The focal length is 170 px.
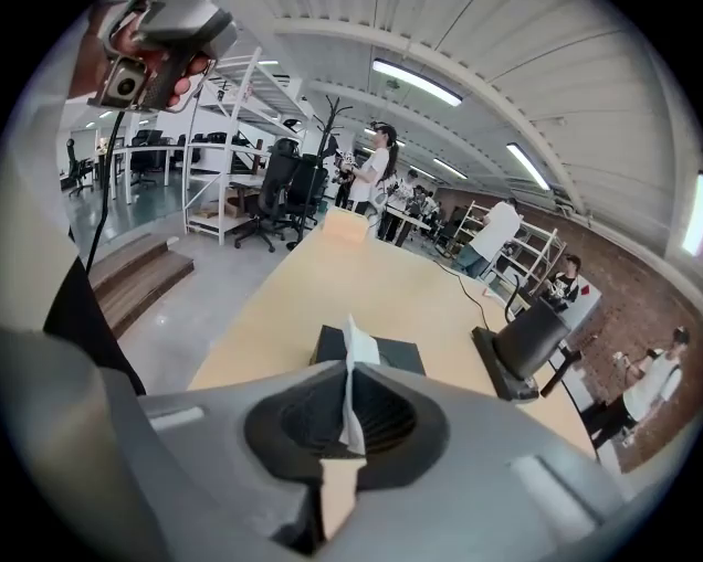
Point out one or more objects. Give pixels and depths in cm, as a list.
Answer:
- tissue box (398, 354): 16.0 cm

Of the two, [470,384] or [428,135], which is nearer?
[470,384]

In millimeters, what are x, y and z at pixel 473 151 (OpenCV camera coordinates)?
(2708, -2864, 2601)

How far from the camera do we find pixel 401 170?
475.6cm

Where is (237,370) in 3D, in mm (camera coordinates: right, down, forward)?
(-129, 101, 153)

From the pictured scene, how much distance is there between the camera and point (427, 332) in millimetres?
323

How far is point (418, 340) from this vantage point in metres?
0.30

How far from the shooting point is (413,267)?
615 millimetres

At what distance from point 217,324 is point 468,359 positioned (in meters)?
1.26

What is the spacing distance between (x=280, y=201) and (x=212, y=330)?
1337 millimetres

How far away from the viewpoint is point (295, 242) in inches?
81.74

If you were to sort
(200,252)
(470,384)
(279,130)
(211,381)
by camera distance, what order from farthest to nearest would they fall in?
1. (279,130)
2. (200,252)
3. (470,384)
4. (211,381)

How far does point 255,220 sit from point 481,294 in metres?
2.23

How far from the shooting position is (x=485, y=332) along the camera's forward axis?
34.5 cm

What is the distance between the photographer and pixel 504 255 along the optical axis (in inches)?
116.20

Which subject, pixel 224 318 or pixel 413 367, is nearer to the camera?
pixel 413 367

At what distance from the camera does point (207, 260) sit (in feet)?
4.19

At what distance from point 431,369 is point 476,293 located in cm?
61.3
